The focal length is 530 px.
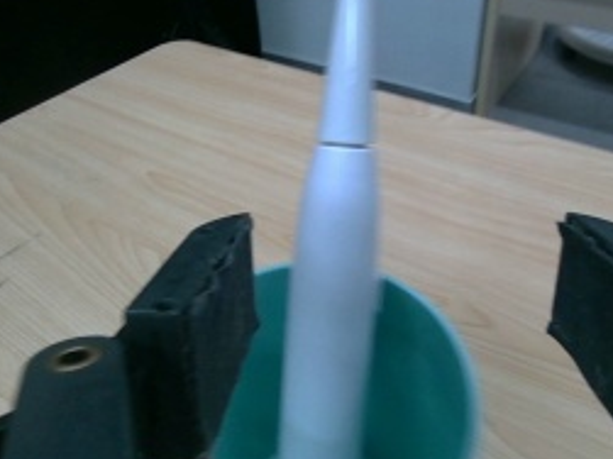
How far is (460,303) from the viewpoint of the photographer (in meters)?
0.274

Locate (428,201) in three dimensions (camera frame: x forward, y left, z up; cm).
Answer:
(33.9, -8.0, 1.8)

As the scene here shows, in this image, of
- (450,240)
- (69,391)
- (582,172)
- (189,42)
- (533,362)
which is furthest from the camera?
(189,42)

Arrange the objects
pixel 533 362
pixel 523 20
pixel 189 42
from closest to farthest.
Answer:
1. pixel 533 362
2. pixel 189 42
3. pixel 523 20

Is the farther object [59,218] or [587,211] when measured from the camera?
[59,218]

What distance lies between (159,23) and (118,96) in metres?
0.721

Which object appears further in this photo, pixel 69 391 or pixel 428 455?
pixel 428 455

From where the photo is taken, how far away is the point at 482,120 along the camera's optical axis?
40.4 centimetres

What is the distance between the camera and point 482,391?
0.768 ft

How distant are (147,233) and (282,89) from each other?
0.194 m

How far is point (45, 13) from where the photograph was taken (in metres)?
0.903

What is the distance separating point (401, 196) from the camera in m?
0.344

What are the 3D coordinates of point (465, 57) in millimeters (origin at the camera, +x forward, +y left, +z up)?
(1369, -425, 460)

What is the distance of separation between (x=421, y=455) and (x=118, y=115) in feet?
1.197

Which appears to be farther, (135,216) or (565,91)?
(565,91)

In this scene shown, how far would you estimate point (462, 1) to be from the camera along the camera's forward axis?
1.278 m

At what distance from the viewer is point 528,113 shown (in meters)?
1.494

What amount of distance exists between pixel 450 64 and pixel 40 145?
47.74 inches

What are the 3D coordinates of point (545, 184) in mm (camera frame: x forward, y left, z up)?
(341, -161, 30)

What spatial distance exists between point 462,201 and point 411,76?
1.248 meters

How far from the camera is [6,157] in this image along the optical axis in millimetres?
415

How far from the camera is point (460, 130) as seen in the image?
397 millimetres

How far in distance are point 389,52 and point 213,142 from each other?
1.203 meters
